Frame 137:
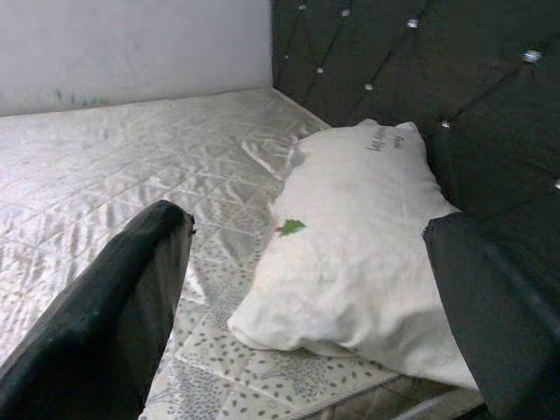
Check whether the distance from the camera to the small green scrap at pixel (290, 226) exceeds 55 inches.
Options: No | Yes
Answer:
No
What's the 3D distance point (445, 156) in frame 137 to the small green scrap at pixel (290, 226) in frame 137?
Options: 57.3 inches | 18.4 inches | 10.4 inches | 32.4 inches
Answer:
18.4 inches
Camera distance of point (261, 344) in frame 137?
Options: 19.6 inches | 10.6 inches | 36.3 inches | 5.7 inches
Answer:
19.6 inches
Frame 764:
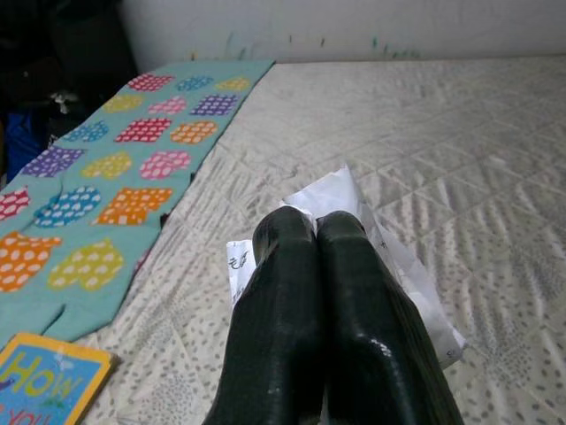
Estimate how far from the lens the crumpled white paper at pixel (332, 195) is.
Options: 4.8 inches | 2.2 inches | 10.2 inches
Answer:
4.8 inches
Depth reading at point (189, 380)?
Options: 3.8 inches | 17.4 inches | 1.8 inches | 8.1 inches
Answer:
17.4 inches
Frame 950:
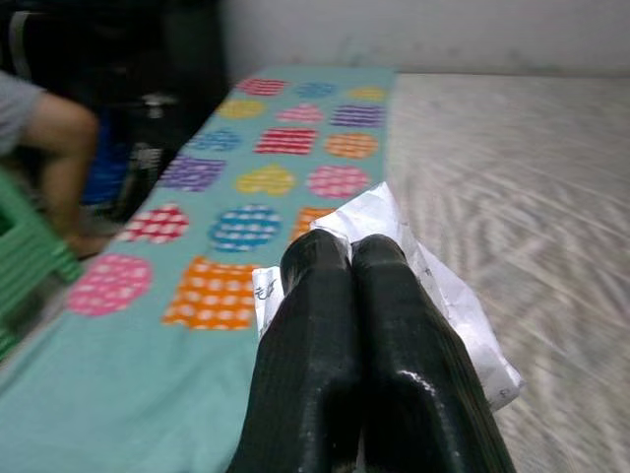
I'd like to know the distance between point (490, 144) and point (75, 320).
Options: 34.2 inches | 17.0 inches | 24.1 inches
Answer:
34.2 inches
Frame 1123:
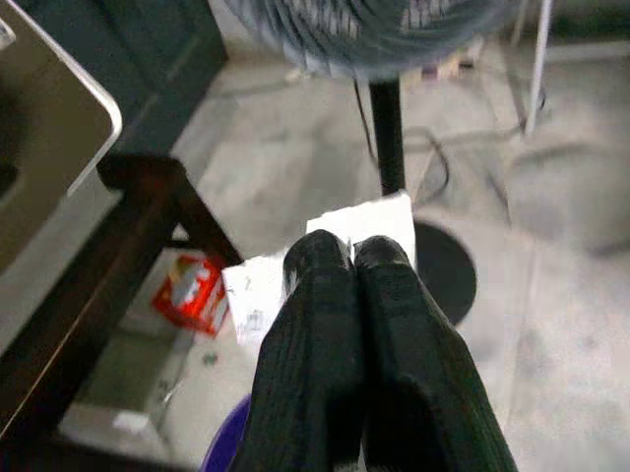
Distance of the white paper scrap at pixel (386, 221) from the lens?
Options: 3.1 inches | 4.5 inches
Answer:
4.5 inches
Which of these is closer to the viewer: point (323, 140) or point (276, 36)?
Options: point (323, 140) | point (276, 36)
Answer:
point (276, 36)
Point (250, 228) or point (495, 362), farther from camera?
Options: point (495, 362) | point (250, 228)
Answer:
point (250, 228)
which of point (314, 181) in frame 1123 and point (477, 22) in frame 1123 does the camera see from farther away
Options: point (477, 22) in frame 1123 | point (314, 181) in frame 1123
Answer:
point (314, 181) in frame 1123
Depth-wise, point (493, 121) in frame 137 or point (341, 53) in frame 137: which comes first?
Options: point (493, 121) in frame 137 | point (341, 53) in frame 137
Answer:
point (493, 121) in frame 137
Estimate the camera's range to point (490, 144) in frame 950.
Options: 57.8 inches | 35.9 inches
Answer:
35.9 inches
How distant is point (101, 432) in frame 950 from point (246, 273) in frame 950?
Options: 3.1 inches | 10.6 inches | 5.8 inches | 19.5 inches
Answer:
10.6 inches
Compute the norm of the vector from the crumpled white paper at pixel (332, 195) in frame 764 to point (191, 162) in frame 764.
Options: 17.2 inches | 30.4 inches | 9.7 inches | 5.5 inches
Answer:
30.4 inches
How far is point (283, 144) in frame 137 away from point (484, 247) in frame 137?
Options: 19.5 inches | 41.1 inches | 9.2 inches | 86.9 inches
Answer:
41.1 inches
